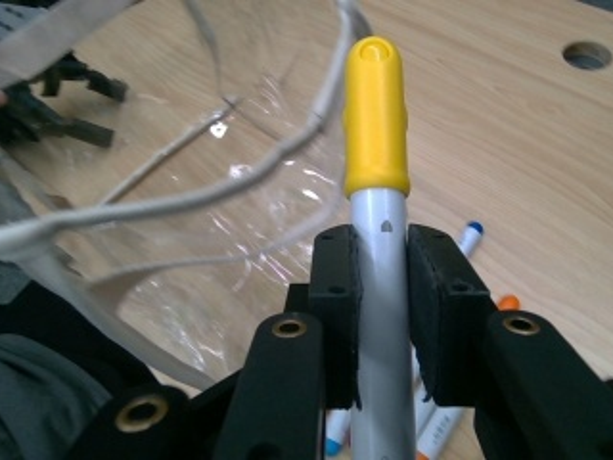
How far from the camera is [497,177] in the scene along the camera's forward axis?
35.9 cm

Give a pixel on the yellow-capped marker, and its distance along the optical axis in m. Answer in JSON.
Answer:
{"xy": [378, 115], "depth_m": 0.117}

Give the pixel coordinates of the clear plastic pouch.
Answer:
(179, 192)

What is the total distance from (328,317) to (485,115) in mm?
391

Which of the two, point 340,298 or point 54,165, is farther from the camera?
point 54,165

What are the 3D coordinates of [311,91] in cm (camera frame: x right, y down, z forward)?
(0.6, -15.4, 46.2)

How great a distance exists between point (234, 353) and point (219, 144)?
8.67 inches

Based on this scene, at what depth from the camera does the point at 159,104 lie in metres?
0.493

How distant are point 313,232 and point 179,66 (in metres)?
0.309

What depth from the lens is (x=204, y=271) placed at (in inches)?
14.23

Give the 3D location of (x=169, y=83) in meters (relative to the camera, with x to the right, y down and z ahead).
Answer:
(-0.162, -0.175, 0.511)

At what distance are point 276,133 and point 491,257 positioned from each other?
0.243 metres

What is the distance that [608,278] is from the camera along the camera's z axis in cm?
29.4

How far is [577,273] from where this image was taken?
0.986ft

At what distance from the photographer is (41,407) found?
1.131ft

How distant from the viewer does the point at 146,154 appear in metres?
0.451

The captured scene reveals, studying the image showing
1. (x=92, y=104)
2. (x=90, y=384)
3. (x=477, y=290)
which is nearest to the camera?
(x=477, y=290)

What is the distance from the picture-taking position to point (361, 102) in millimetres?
121
